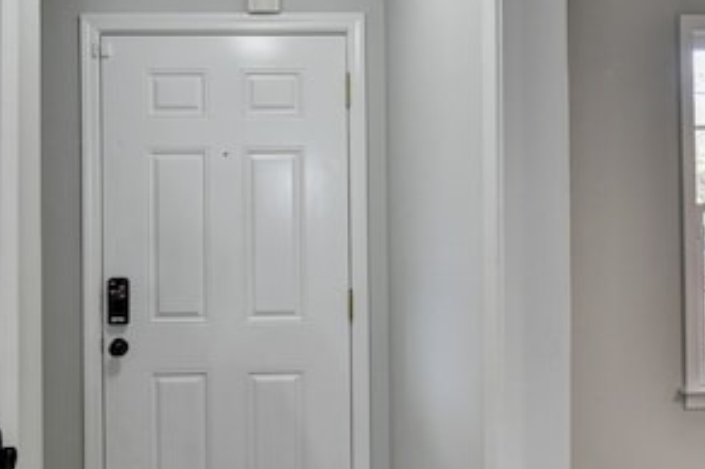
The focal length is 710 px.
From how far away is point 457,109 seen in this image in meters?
1.61

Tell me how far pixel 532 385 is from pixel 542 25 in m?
0.65

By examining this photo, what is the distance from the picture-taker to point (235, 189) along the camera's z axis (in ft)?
8.49

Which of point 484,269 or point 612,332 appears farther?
point 612,332

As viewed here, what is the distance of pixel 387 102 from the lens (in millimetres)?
2617

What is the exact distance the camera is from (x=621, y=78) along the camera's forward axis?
9.03 ft

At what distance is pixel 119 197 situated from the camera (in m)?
2.54

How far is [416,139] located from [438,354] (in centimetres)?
63

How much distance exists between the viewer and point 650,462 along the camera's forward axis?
2.80m

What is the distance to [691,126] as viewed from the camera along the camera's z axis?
2775 mm

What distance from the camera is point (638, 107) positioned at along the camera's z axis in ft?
9.05

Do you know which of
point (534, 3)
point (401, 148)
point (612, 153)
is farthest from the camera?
point (612, 153)

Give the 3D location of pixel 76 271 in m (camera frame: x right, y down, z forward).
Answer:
(-1.02, 0.14, 2.53)

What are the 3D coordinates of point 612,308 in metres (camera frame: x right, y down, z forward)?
(0.96, 0.27, 2.75)

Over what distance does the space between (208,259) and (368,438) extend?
2.91 ft

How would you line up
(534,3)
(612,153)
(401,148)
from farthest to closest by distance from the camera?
(612,153) → (401,148) → (534,3)

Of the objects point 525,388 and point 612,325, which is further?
point 612,325

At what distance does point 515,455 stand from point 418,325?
81cm

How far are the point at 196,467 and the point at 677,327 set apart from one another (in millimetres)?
1868

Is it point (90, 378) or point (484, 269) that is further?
point (90, 378)

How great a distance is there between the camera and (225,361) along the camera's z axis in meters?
2.59

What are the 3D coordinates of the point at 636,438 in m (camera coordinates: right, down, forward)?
(1.06, 0.77, 2.78)

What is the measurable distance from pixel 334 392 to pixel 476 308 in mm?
1280
